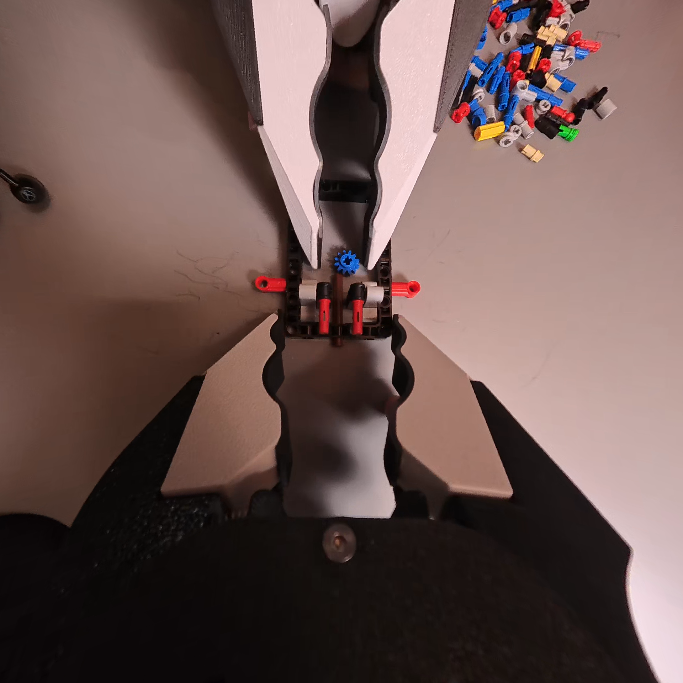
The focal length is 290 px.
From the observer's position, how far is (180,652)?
0.038 meters

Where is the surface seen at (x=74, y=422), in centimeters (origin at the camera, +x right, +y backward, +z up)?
(-13.1, -14.1, -4.0)

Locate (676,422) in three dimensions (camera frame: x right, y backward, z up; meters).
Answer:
(0.192, -0.164, -0.046)

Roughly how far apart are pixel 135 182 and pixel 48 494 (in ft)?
0.539

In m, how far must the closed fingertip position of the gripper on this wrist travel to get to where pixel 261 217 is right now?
0.072

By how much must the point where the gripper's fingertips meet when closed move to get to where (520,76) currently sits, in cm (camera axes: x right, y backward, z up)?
(11.2, -2.7, 15.1)

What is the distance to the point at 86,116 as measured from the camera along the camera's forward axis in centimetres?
16.1

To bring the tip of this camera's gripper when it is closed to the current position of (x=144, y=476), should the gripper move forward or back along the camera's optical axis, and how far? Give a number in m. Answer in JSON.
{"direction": "back", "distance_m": 0.089}

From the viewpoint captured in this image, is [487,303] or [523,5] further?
[523,5]

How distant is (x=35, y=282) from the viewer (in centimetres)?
14.8

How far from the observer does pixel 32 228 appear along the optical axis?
0.151 metres

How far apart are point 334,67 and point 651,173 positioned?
21.2cm

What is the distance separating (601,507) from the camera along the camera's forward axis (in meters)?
0.155

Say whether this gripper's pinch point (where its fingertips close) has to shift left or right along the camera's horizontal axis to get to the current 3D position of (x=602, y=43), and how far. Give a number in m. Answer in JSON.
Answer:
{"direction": "right", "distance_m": 0.178}

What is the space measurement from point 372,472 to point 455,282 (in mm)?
115

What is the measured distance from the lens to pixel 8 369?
141 mm

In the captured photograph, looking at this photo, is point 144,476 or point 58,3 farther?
point 58,3

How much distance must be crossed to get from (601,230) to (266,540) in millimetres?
239

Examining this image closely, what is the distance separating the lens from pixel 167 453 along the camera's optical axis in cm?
6.8

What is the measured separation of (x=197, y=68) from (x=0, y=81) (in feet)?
0.350

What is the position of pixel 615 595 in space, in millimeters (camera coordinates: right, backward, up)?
(45, -47, -42)

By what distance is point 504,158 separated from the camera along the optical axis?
0.179 metres

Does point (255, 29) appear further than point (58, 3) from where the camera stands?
No

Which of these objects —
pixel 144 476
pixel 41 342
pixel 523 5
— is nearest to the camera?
pixel 144 476

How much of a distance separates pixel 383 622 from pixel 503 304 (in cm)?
16.5

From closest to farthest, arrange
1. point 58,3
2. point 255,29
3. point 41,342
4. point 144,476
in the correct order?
point 144,476 → point 255,29 → point 41,342 → point 58,3

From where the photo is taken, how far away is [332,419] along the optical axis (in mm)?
150
